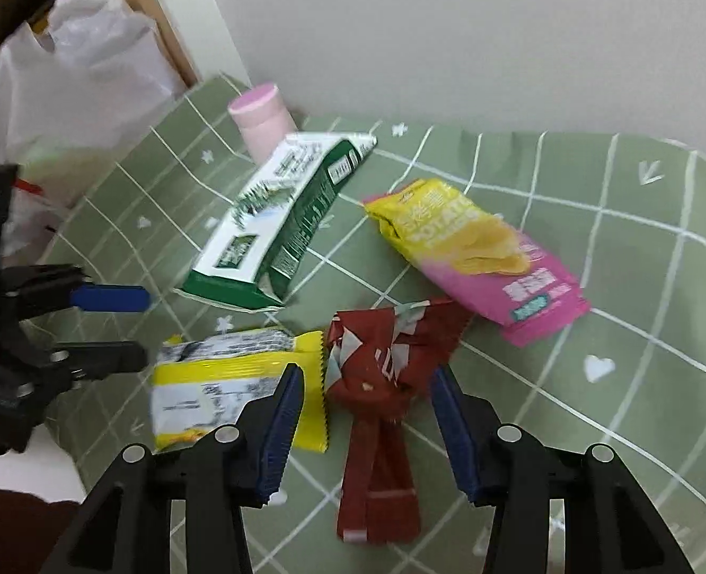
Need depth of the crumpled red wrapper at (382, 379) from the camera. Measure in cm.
13.1 centimetres
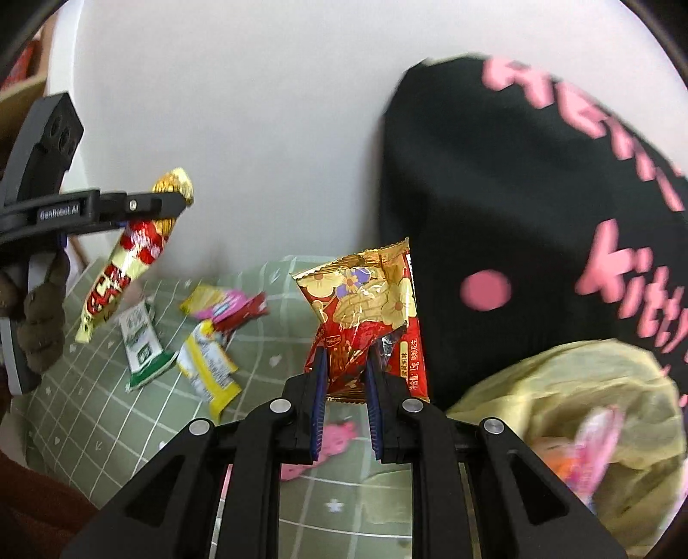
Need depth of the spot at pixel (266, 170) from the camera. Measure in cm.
26.6 centimetres
